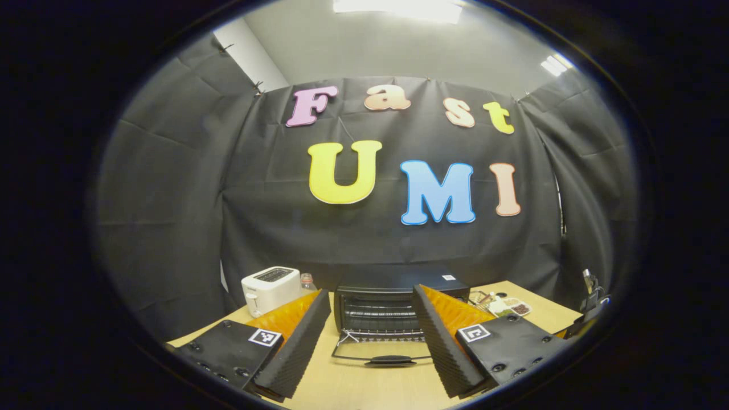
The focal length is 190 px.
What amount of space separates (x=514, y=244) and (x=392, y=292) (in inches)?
31.84

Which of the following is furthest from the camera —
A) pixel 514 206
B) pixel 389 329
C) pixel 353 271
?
pixel 514 206

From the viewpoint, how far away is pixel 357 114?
913 mm

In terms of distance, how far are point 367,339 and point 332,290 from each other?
421 millimetres

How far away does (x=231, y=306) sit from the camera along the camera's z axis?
674 mm

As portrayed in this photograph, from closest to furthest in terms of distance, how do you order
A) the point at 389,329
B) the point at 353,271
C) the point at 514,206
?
1. the point at 389,329
2. the point at 353,271
3. the point at 514,206

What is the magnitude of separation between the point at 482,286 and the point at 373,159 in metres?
0.911

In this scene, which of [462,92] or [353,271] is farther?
[462,92]

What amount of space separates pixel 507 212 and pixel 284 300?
108.9 cm

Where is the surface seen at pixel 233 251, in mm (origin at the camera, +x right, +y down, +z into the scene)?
(-697, 260, 747)

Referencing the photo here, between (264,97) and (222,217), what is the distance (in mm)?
1080

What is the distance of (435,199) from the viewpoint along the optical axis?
2.534 ft

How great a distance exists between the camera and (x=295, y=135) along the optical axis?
2.943 feet

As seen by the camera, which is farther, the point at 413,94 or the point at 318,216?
the point at 413,94

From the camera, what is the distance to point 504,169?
30.34 inches

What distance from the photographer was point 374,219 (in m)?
0.781

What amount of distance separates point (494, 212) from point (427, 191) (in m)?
0.384

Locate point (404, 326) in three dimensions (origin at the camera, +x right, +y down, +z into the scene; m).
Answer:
(0.116, 0.399, 0.428)

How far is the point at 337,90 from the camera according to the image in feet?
3.255

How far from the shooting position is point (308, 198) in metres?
0.801

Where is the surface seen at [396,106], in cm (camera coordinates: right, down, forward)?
(17.9, -68.0, 90.7)

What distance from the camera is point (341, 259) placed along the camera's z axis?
2.544ft
